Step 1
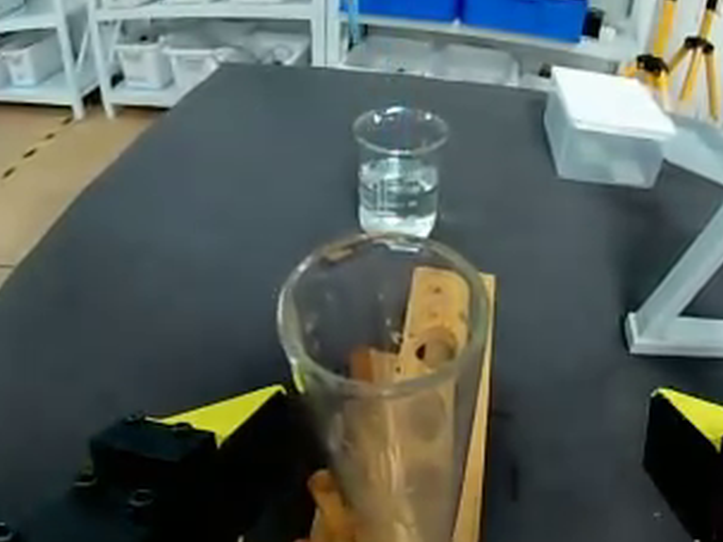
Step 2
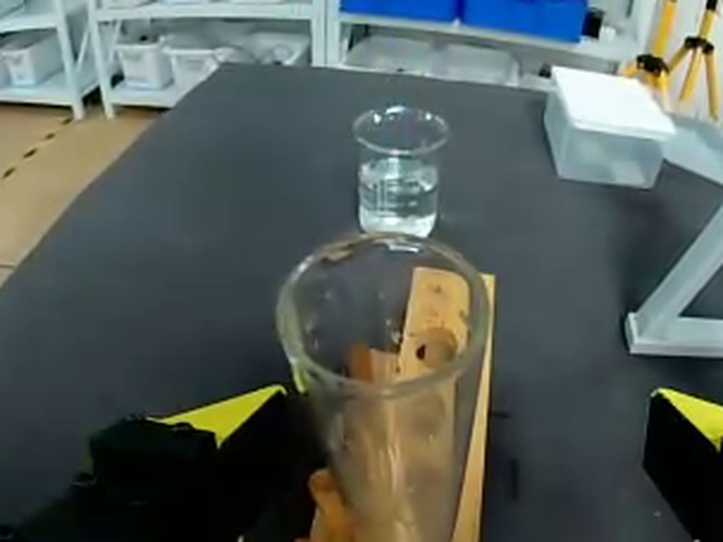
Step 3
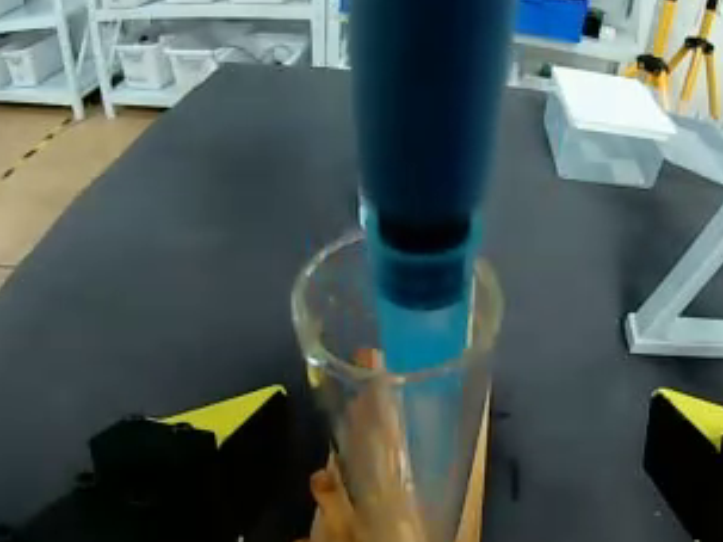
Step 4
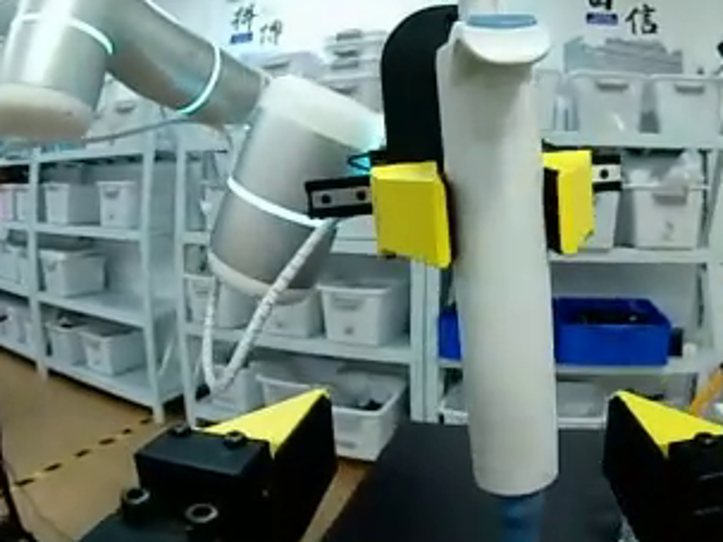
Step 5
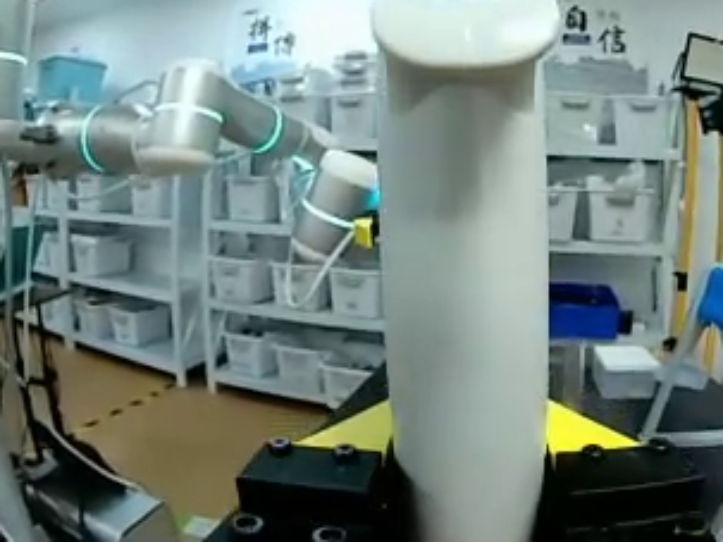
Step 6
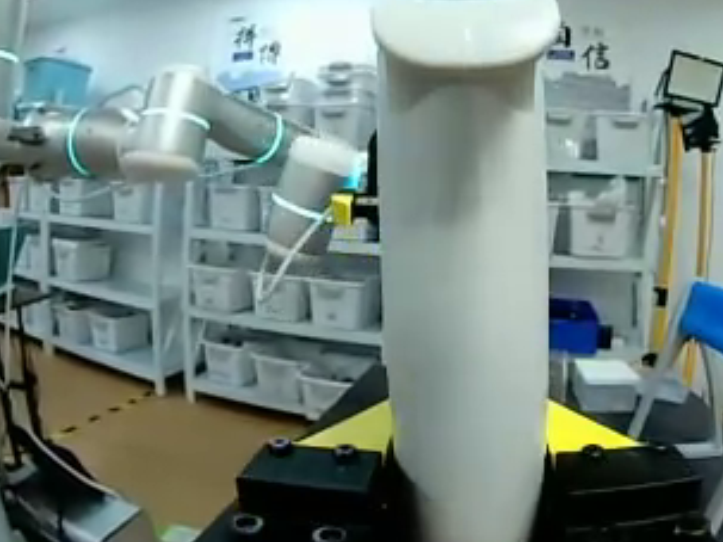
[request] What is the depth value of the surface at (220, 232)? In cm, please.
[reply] 255 cm.
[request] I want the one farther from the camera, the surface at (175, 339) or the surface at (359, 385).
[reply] The surface at (175, 339).
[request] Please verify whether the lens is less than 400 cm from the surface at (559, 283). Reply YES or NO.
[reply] YES.
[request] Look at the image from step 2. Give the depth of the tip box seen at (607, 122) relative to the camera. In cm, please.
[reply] 39 cm.
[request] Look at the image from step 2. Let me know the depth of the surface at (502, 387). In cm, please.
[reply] 28 cm.
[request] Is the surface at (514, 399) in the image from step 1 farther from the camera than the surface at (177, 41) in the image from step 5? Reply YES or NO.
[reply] NO.
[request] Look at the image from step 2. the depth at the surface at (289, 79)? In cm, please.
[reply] 61 cm.
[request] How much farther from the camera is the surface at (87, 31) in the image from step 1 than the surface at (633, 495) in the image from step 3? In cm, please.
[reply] 194 cm.
